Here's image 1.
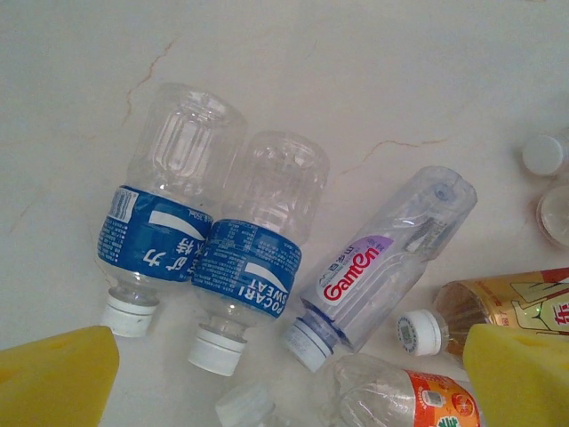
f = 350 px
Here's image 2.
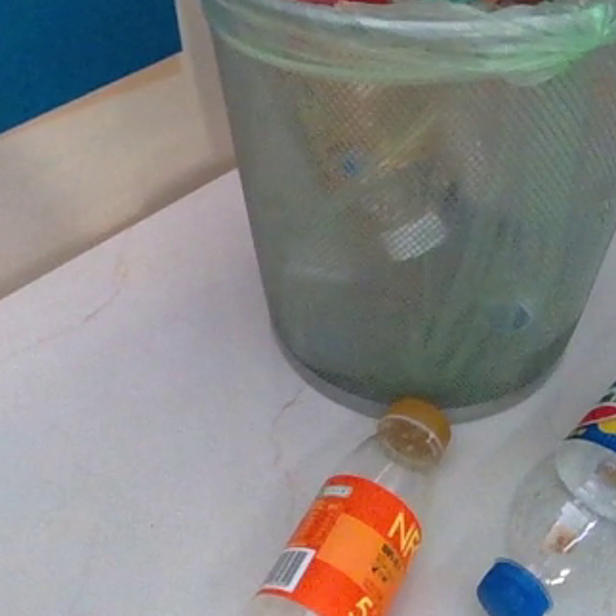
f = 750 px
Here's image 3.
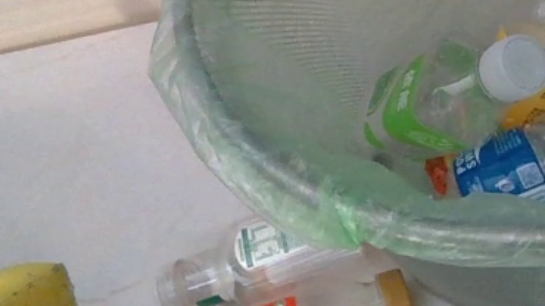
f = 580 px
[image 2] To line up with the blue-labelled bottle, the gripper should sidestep right.
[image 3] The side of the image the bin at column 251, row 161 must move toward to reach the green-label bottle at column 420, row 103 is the right.
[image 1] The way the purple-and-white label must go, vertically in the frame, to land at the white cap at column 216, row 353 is down.
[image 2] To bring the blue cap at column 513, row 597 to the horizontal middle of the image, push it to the left.
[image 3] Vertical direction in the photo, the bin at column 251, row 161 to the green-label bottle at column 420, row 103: up.
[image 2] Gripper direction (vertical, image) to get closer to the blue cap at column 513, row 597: down.
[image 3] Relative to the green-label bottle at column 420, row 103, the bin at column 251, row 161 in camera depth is closer.
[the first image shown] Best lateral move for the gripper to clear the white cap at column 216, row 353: right.
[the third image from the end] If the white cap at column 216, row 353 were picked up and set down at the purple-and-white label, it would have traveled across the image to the right.
